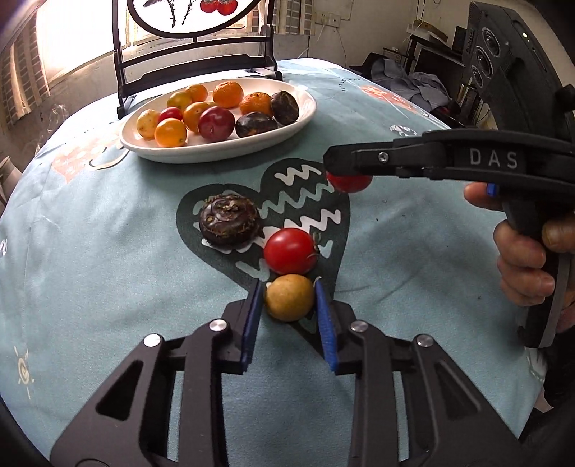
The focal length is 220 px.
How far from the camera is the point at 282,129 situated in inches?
7.22

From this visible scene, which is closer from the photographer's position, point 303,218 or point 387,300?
point 387,300

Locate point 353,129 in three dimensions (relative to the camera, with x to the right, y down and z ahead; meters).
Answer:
(0.088, -0.133, 0.269)

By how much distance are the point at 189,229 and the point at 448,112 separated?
3.803ft

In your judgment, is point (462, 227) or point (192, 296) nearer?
point (192, 296)

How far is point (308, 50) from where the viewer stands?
919 millimetres

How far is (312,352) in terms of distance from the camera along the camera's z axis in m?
0.108

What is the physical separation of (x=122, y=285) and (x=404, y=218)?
23.0cm

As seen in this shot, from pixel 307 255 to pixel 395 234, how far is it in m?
0.090

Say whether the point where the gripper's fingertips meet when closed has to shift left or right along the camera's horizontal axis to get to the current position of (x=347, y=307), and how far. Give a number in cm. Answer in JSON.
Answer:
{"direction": "right", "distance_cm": 2.8}

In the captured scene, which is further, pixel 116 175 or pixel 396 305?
pixel 116 175

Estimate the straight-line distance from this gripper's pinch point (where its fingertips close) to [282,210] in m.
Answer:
0.065

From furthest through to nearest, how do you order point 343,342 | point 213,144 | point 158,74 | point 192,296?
point 158,74 → point 213,144 → point 192,296 → point 343,342

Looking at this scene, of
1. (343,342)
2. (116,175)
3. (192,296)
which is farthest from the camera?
(116,175)

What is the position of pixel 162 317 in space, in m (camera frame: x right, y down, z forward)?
(-0.075, 0.054, 0.110)

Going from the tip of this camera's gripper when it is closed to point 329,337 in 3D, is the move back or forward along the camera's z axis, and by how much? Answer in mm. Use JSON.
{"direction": "back", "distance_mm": 53}

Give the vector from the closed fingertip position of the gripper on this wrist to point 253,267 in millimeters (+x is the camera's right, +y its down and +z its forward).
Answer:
(-22, -9, 10)

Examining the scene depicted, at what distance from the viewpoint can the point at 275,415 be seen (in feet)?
0.275

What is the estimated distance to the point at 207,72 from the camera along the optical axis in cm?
37.8

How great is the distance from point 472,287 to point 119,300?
27.1cm

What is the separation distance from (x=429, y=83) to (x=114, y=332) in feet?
4.988

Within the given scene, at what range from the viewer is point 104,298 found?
0.352 ft

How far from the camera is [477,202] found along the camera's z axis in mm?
97

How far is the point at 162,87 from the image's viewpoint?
1.232 feet

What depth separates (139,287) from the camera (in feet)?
0.389

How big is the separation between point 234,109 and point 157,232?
21.9 cm

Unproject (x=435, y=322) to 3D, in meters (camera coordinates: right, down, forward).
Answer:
(0.103, 0.066, 0.119)
